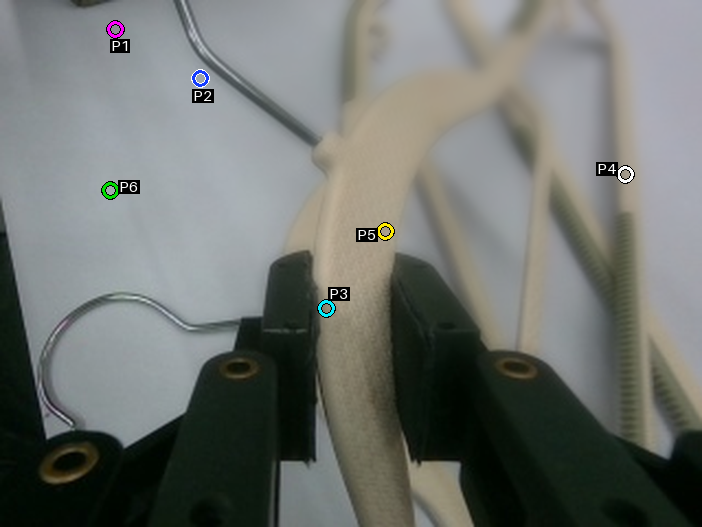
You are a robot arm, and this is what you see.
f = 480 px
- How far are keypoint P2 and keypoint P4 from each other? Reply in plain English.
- Measured point to point, keypoint P2 and keypoint P4 are 7.9 inches apart.
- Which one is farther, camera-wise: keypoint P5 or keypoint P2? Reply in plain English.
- Between keypoint P5 and keypoint P2, the greater distance from the camera belongs to keypoint P2.
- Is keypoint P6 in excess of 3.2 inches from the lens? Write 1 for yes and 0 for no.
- 1
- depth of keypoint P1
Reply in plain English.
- The range from the camera to keypoint P1 is 9.8 inches.
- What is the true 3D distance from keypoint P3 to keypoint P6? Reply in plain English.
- A straight line from keypoint P3 to keypoint P6 would be 5.9 inches long.
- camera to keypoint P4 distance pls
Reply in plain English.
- Measured from the camera, keypoint P4 is 8.5 inches away.
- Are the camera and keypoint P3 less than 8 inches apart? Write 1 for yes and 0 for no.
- 1
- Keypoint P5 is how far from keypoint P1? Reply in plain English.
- A straight line from keypoint P1 to keypoint P5 would be 9.5 inches long.
